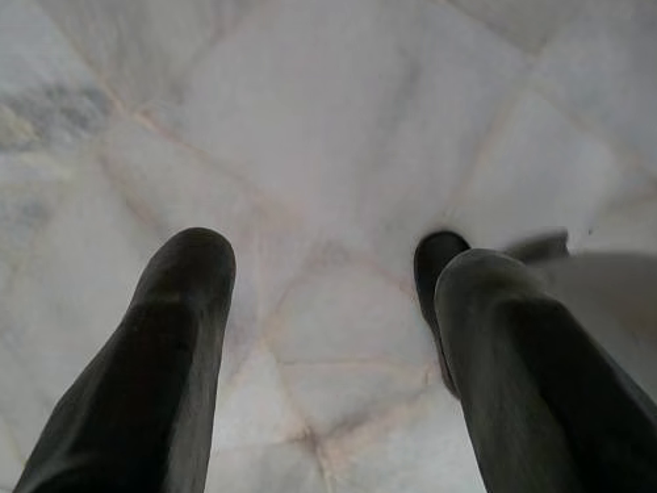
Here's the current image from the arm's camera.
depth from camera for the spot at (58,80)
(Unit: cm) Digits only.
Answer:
64.2
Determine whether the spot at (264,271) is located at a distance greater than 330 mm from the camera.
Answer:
Yes
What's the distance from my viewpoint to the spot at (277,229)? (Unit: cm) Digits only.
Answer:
63.8
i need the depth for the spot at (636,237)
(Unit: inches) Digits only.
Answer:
24.3
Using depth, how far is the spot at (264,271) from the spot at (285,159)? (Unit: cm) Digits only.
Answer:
13.5
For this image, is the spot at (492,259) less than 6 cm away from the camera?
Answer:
No
